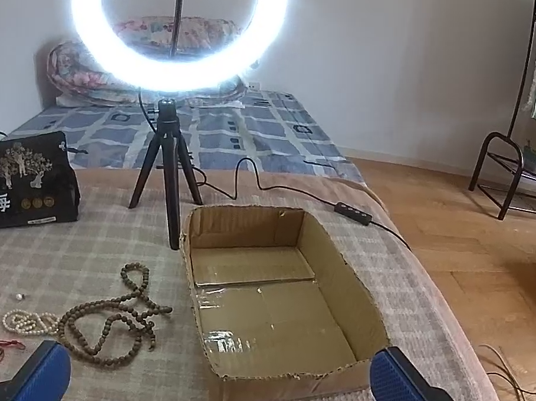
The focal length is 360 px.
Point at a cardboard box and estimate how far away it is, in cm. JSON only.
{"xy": [288, 319], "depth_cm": 39.0}
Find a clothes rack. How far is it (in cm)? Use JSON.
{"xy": [513, 168], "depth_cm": 137.2}
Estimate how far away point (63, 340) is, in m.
0.339
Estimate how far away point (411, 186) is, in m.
1.589
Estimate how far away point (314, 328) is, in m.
0.379
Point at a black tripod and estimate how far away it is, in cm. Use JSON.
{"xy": [166, 138], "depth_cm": 48.2}
